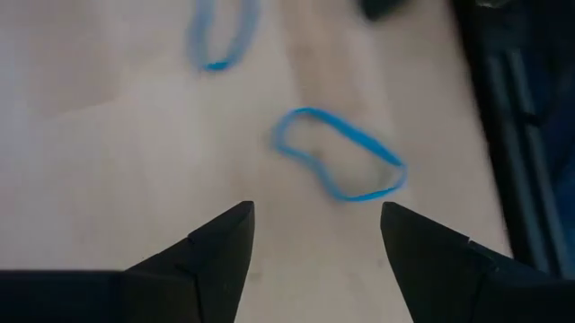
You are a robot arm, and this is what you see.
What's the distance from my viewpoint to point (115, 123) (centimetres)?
15.7 cm
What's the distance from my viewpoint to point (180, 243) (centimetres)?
7.1 cm
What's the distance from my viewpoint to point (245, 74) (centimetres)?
15.8 cm
